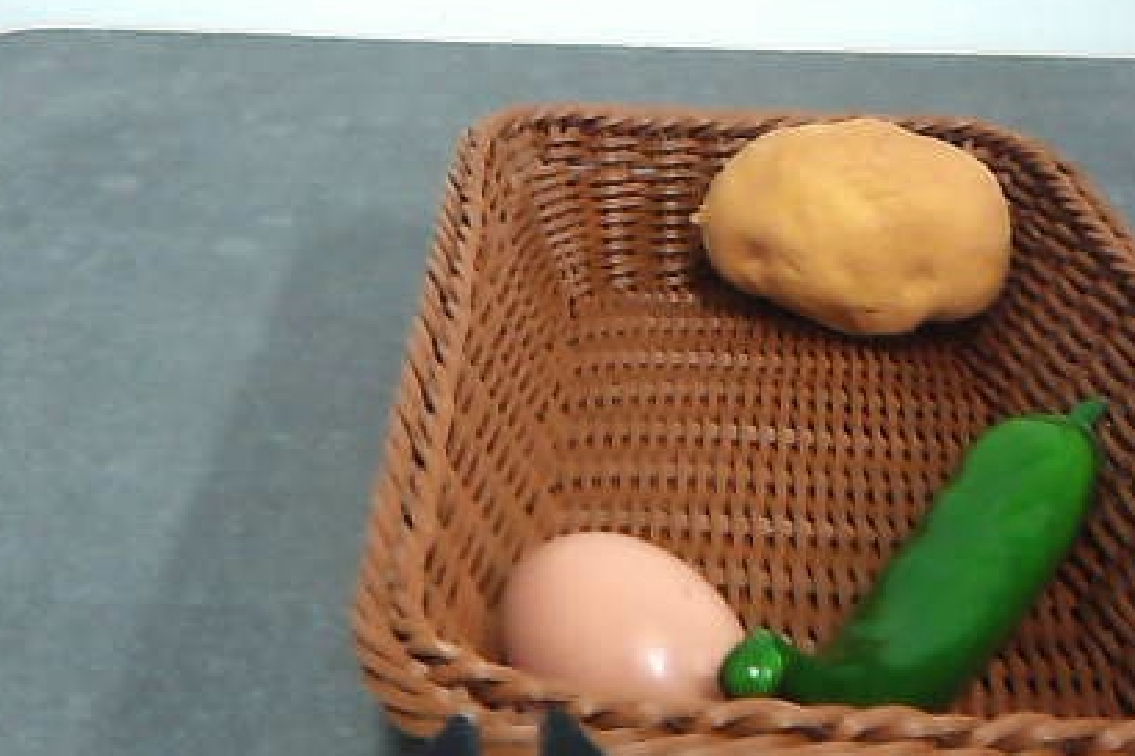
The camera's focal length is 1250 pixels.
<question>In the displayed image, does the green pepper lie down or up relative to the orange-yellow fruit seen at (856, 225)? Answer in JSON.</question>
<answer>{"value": "down"}</answer>
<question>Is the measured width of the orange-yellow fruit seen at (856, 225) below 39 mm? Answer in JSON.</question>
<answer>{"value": false}</answer>
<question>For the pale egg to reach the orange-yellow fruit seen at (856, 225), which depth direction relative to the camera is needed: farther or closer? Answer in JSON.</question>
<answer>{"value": "farther"}</answer>
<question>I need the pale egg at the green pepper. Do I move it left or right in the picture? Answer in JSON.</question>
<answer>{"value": "right"}</answer>
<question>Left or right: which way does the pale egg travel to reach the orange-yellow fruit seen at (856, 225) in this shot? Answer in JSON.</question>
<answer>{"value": "right"}</answer>
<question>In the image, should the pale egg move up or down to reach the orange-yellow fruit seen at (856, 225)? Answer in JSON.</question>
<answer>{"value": "up"}</answer>
